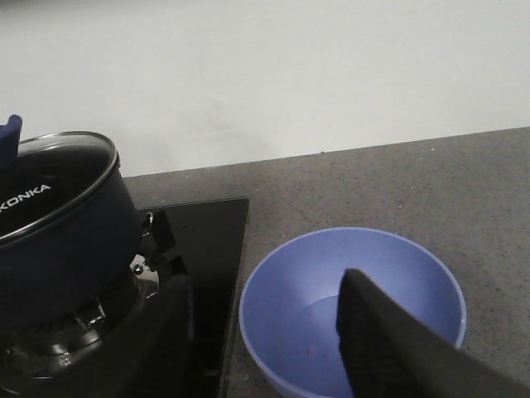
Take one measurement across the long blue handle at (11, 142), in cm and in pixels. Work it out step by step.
True size ≈ 3.8 cm
Endpoints: (11, 115), (11, 162)
Size in the image = 162 - 115 = 47 px
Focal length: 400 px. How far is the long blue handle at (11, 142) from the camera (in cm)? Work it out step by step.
Depth = focal length * true size / size in the image = 400 * 3.8 / 47 = 32.3 cm
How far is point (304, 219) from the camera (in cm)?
48.4
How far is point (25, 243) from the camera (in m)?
0.266
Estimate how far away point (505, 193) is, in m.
0.462
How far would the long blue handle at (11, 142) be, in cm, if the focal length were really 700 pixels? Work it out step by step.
Depth = focal length * true size / size in the image = 700 * 3.8 / 47 = 56.6 cm
